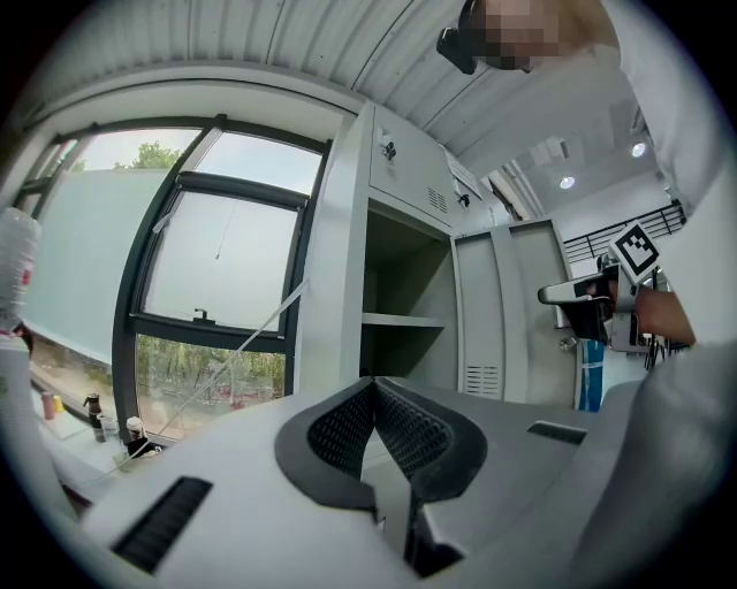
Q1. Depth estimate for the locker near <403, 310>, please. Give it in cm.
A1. 57.5 cm.

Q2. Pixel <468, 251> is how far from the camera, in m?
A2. 0.391 m.

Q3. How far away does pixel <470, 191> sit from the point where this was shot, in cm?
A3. 56.6 cm.

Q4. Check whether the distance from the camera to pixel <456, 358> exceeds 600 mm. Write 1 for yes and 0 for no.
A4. 0

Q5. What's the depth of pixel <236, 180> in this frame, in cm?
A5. 76.4 cm.

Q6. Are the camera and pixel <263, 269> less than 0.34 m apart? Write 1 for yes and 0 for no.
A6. 0

